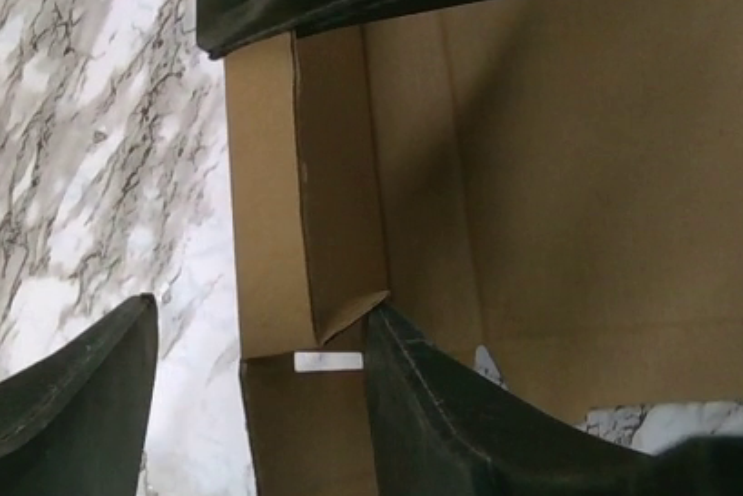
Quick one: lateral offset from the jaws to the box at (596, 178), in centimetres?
9.0 centimetres right
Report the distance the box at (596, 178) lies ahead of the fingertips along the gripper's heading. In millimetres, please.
52 millimetres
